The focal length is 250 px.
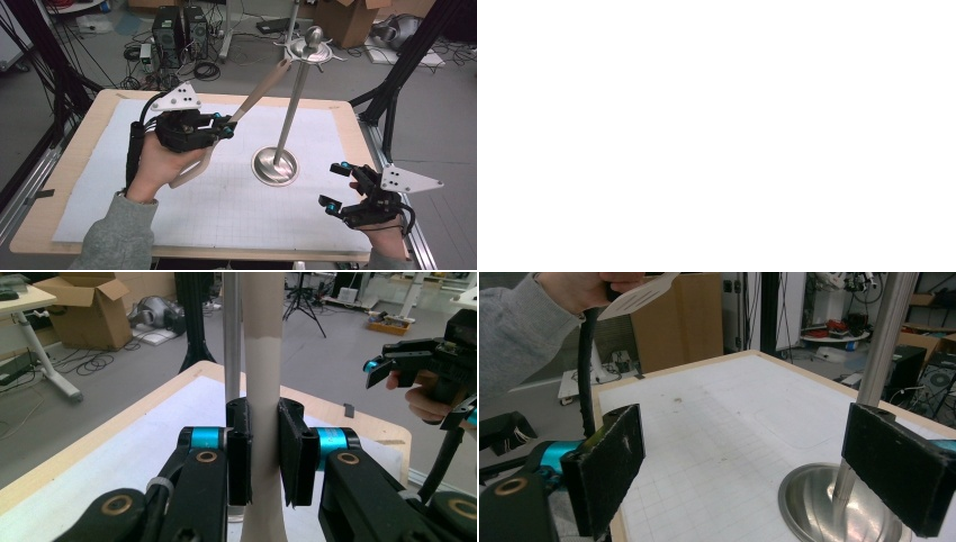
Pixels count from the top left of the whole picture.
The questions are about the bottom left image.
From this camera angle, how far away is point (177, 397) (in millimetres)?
598

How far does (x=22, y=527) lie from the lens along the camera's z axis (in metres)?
0.35

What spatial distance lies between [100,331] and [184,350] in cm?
69.6

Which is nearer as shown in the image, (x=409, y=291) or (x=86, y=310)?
(x=86, y=310)

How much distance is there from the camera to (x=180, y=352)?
2134 mm

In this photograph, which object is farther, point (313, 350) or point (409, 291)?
point (409, 291)

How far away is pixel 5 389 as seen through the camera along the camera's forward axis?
1.68 meters

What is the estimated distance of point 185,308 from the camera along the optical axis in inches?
53.59

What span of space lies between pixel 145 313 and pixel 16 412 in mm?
1340

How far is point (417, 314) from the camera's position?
3.08 m

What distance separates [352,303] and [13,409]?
3578 mm

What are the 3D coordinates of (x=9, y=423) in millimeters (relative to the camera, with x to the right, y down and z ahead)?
(-1348, 97, 1426)

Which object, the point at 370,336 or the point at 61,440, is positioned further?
the point at 370,336

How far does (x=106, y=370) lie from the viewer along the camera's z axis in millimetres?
1890

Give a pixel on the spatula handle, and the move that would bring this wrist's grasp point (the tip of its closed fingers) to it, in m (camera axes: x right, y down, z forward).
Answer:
(262, 384), offset (-0.001, -0.016, -0.021)

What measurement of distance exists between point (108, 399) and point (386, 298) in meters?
3.86

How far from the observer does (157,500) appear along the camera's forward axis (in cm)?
6.0

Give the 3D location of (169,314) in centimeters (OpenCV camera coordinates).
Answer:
(-67.6, -89.2, 237.0)
